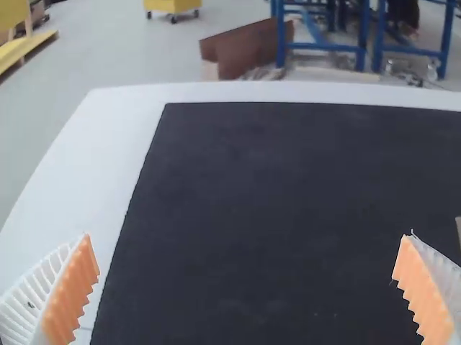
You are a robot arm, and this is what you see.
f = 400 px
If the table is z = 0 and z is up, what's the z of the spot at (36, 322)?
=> 352 mm
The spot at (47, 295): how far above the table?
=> 349 mm
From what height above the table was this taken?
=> 431 mm
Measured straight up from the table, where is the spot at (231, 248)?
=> 0 mm
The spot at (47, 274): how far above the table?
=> 347 mm
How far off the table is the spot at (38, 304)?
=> 349 mm
